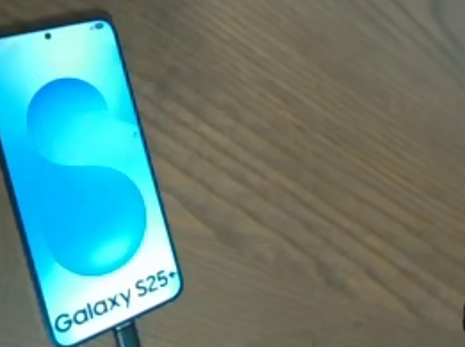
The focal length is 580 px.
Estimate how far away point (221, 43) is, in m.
0.360
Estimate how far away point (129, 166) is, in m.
0.306
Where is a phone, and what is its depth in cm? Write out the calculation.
Location: (52, 79)
Opposite edges: (37, 21), (120, 325)
Apparent span = √((120 - 37)² + (325 - 21)²) = 315 px
Actual span ≈ 16.0 cm
Depth = focal length · actual span / apparent span = 580 · 16.0 / 315 = 29.5 cm
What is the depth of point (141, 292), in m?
0.301
